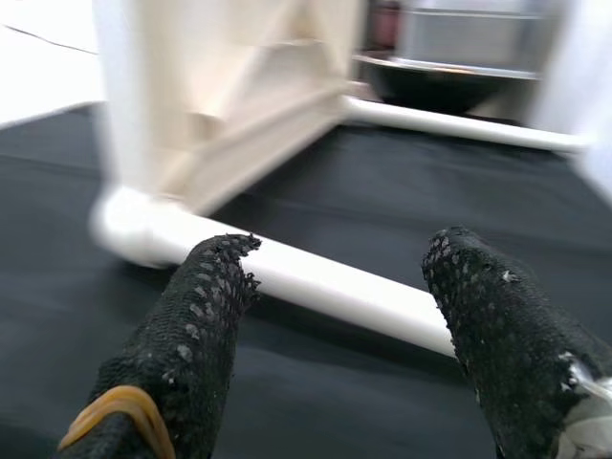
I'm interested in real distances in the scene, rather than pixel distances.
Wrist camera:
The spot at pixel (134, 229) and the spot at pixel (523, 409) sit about 23.6 centimetres from each other.
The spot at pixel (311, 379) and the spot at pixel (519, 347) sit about 17.3 centimetres from each other.
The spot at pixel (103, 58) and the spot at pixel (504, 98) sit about 93.3 centimetres from each other.
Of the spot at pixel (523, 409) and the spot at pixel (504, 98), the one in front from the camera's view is the spot at pixel (523, 409).
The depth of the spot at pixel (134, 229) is 24.7 centimetres.
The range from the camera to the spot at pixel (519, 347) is 6.3 centimetres.
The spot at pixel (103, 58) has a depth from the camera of 21.7 centimetres.
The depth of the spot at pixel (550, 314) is 6.3 centimetres.
